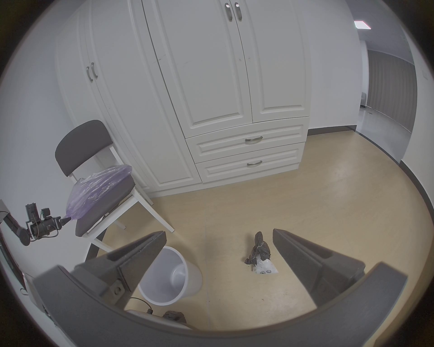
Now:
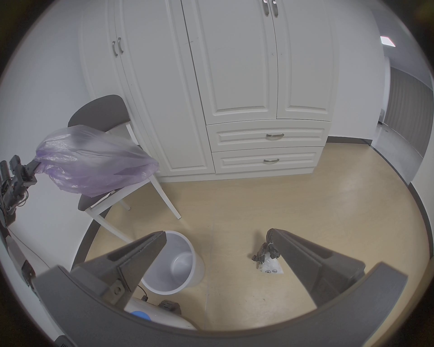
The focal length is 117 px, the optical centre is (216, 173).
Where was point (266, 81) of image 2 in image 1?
[237, 88]
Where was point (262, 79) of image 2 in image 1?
[233, 86]
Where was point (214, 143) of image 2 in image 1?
[196, 155]
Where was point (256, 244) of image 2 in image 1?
[248, 247]
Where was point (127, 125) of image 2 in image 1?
[111, 147]
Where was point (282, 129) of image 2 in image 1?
[260, 132]
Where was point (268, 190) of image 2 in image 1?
[255, 192]
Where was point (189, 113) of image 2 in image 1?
[167, 129]
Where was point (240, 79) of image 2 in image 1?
[211, 90]
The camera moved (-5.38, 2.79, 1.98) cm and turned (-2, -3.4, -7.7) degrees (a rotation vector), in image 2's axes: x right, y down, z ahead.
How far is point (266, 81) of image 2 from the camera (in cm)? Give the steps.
Same point in image 1: (237, 88)
Lens distortion: too large to triangulate
Depth by eye ≈ 45.5 cm
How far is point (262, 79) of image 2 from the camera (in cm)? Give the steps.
Same point in image 1: (233, 86)
Lens distortion: too large to triangulate
Depth by eye ≈ 44.8 cm
